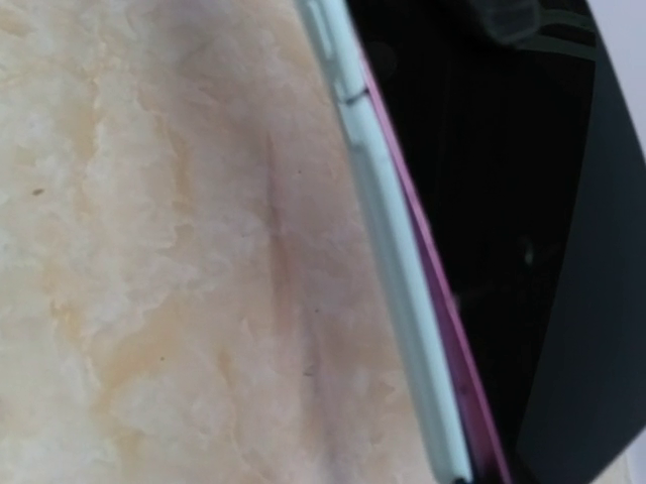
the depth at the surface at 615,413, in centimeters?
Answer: 9.5 cm
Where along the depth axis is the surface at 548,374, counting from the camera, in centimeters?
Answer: 8.8 cm
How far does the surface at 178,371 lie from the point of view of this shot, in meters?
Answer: 0.215 m
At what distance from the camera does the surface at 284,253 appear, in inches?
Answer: 11.1 in
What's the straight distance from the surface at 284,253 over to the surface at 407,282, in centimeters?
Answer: 20.1 cm
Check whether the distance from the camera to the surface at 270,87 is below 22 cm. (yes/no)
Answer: No
